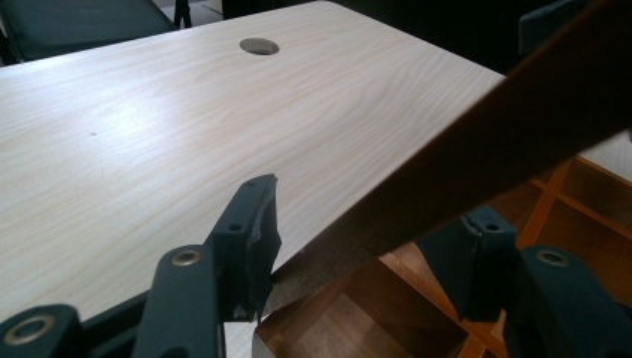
Query: Estimate depth: the spot at pixel column 99, row 69.
Options: 499 mm | 313 mm
Result: 313 mm
Query: What's the straight distance from the spot at pixel column 99, row 69 over to the spot at pixel column 276, row 23?
Options: 892 mm | 252 mm | 384 mm | 586 mm
Result: 252 mm
Query: Measure the straight-line distance from the spot at pixel column 248, row 339 to the spot at pixel column 30, row 264.
Options: 125 mm | 73 mm
Result: 125 mm
Query: Estimate the camera's range to the spot at pixel column 248, row 339.
Options: 165 mm | 88 mm | 46 mm
Result: 165 mm
